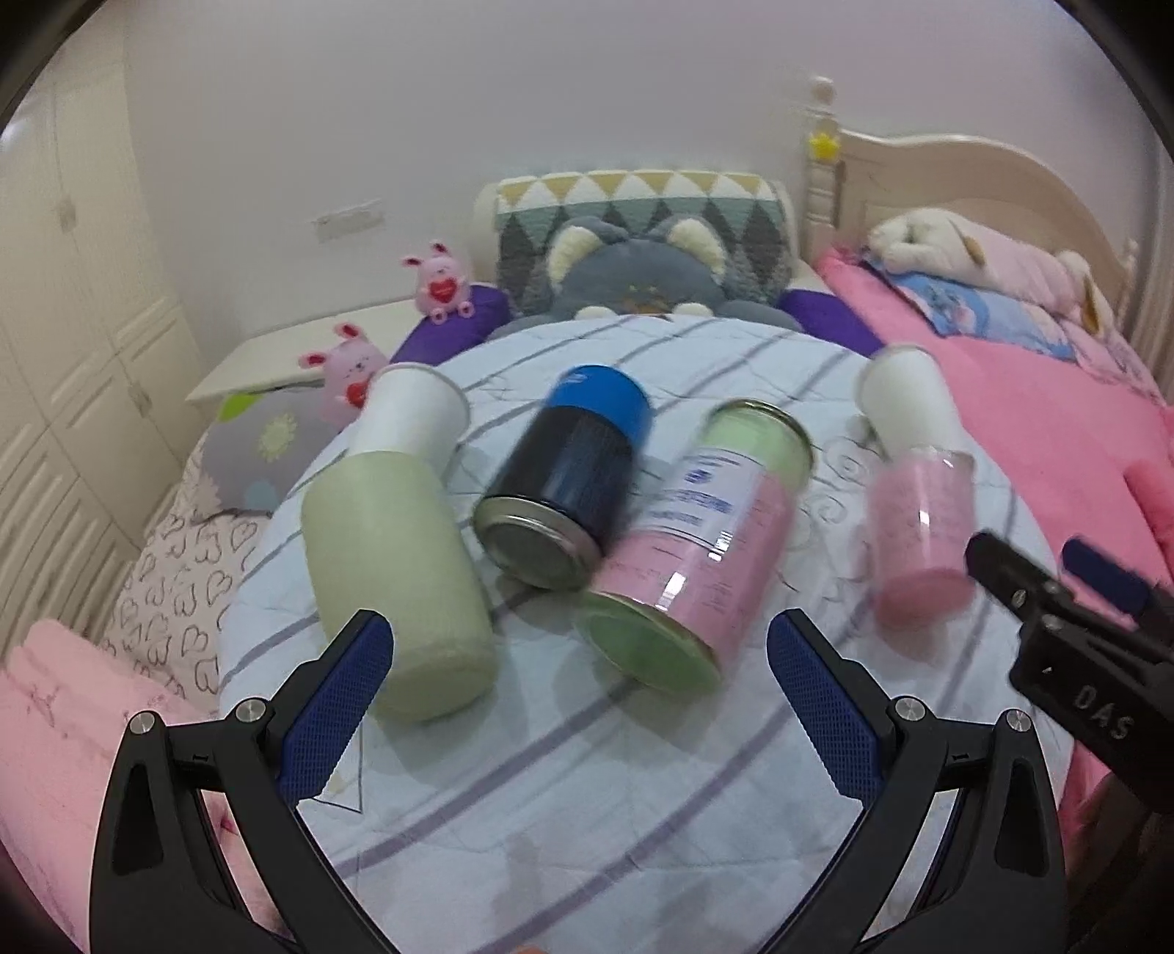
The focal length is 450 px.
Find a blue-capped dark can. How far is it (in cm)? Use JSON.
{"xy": [548, 514], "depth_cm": 17.8}
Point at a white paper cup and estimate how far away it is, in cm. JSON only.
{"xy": [413, 412], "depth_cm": 23.6}
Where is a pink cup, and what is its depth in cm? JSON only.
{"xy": [923, 498], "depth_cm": 16.1}
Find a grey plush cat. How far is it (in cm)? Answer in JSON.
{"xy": [601, 273], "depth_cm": 78.7}
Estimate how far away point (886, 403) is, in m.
0.232
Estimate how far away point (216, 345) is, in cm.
135.3
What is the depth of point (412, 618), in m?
0.147
